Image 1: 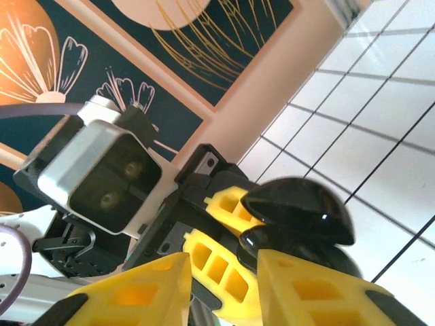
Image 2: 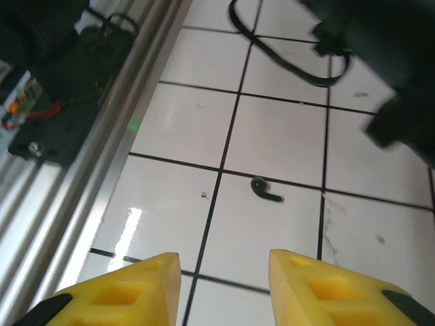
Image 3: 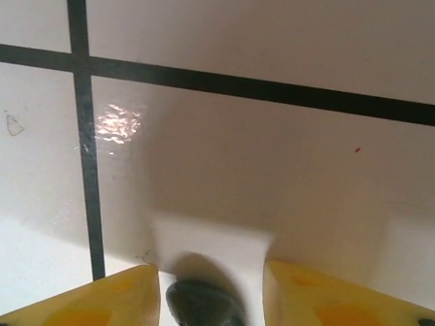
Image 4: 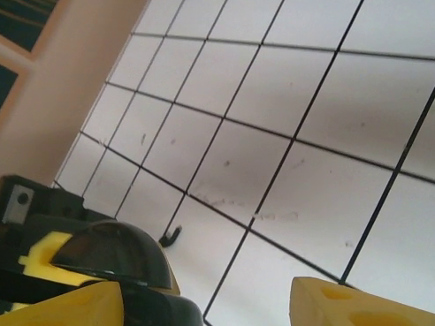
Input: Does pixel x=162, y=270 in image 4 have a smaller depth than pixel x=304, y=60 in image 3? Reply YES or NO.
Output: NO.
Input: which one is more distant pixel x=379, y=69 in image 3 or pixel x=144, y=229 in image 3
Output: Pixel x=144, y=229 in image 3.
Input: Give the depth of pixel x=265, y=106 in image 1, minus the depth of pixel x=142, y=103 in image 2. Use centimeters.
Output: 40.1 cm.
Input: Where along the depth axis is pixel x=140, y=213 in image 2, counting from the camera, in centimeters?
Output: 25.1 cm.
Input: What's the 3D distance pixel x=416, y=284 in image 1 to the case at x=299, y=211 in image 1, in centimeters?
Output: 28.5 cm.
